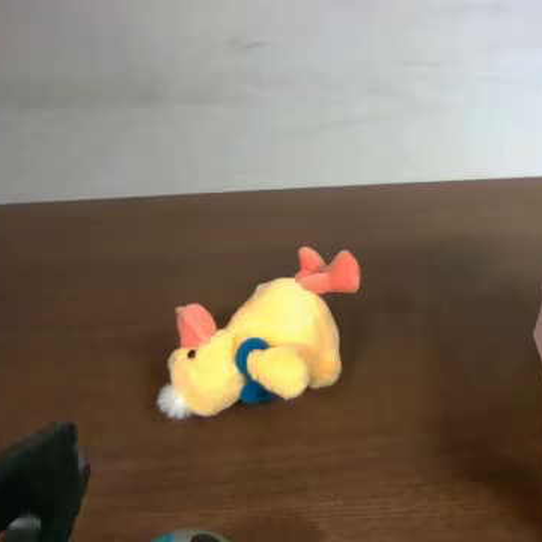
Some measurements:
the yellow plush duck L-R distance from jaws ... Left by 4.3 centimeters
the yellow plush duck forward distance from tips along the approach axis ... 17.1 centimeters
